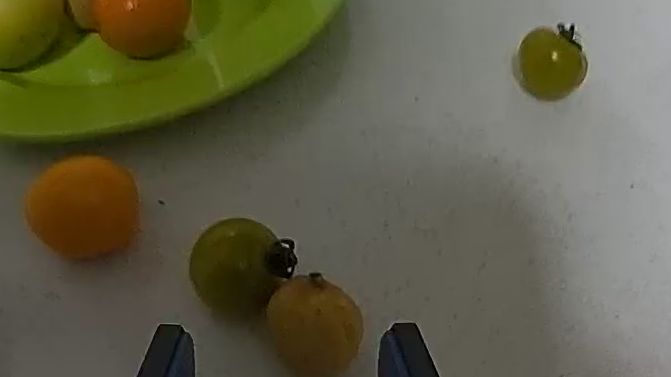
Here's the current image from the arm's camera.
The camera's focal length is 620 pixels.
Q1. To tow the green tomato seen at 233,265 toward the nearer side edge of the picture, do you pull it right?
A. no
B. yes
A1. A

Q2. Suppose a robot drags the green tomato seen at 233,265 a little to the right. Relative to the image, is that toward the centre or away from the centre?
A. away from the centre
B. toward the centre
A2. B

